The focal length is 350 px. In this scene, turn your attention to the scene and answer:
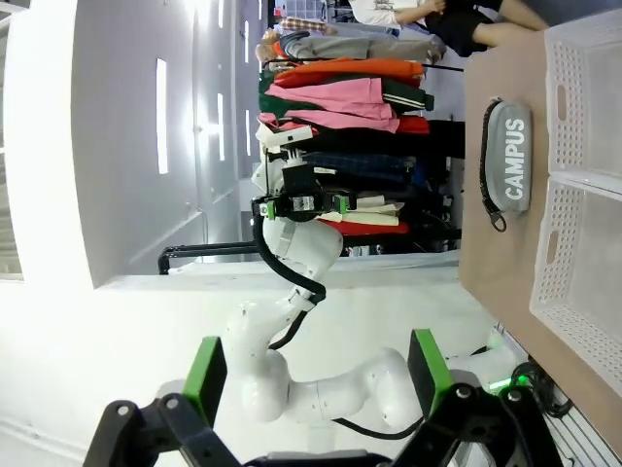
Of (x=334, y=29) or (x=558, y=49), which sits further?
(x=334, y=29)

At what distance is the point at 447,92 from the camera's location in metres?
2.715

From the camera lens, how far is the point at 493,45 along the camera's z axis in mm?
1318

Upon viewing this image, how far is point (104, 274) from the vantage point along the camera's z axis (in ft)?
6.454

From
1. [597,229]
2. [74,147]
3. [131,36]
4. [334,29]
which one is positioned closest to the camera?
[597,229]

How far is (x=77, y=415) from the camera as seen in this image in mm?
1977

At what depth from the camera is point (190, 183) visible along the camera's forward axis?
3.742 metres

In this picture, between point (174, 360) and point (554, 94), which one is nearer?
point (554, 94)

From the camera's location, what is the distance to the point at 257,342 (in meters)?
0.725

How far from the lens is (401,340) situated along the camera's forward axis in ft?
6.394

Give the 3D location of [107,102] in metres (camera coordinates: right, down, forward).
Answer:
(-1.391, -0.924, 1.983)

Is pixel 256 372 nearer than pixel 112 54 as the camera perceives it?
Yes

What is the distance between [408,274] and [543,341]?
1502mm

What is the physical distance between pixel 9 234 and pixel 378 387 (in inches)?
113.98

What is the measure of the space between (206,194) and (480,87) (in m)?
3.991

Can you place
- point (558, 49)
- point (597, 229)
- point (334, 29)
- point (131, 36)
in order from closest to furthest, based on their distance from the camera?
point (558, 49) < point (597, 229) < point (131, 36) < point (334, 29)

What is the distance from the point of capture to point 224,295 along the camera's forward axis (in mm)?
1817

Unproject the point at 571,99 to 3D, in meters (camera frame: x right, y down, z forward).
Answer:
(0.370, -0.199, 0.377)

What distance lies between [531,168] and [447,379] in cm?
60.6

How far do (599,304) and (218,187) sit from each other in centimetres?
487.1

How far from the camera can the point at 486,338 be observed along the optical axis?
6.456ft

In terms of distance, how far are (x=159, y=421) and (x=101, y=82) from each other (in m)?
2.491

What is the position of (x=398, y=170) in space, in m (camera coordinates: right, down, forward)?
(0.453, -0.359, 1.795)
